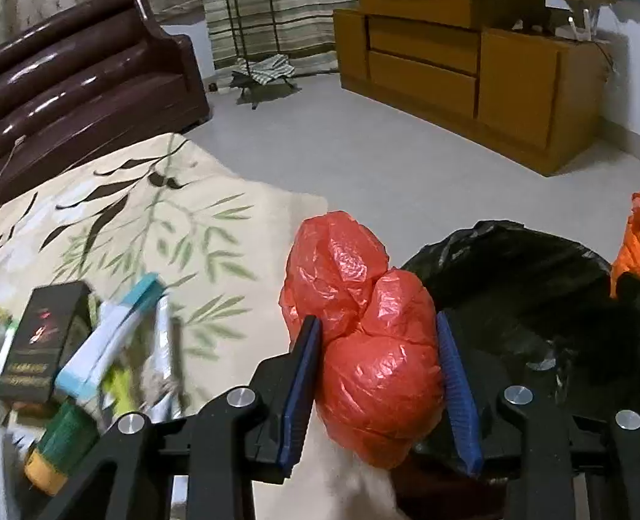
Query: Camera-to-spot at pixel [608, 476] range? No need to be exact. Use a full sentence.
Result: The spot at pixel [608, 476] is at a depth of 5 cm.
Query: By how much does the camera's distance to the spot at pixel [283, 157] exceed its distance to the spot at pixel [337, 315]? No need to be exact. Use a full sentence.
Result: The difference in camera distance, the spot at pixel [283, 157] minus the spot at pixel [337, 315], is 145 cm.
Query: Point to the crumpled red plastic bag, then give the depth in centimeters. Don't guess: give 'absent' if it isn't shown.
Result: [367, 329], 11 cm
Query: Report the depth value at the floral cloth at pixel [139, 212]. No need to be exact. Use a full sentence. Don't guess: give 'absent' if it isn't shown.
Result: Looking through the camera, the floral cloth at pixel [139, 212] is about 29 cm away.
